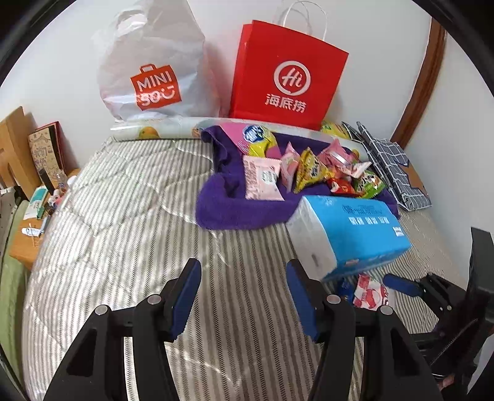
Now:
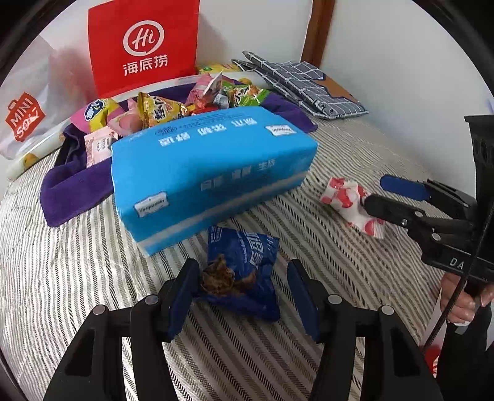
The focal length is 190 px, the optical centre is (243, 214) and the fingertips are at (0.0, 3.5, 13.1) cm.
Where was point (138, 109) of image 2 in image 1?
[299, 159]
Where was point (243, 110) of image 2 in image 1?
[380, 206]
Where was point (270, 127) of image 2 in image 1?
[394, 228]
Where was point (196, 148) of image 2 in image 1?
[369, 234]
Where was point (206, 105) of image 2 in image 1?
[340, 176]
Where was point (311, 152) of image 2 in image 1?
[407, 249]
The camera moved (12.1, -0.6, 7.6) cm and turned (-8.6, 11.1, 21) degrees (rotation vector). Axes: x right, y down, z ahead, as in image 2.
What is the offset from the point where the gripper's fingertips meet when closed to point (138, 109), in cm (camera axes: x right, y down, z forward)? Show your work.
Match in image 1: (299, 159)
Lens distortion: too large to triangulate
Estimated depth ≈ 17.4 cm
Right of the camera ≈ -12.4 cm
Down from the camera ≈ -12.3 cm
Offset = (right, down, depth) - fingertips = (-12.4, -12.3, 17.4) - (0.0, 3.5, 13.1) = (-12.4, -15.8, 4.3) cm
Between the fingers? no
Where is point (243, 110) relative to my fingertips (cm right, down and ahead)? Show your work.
Match in image 1: (380, 206)
Lens distortion: too large to triangulate
Estimated depth ≈ 15.6 cm
Right of the camera ≈ 0.0 cm
Down from the camera ≈ -9.5 cm
Offset = (right, down, depth) - fingertips = (0.0, -9.5, 15.6) - (0.0, 3.5, 13.1) = (0.0, -13.0, 2.5) cm
Between the fingers? no
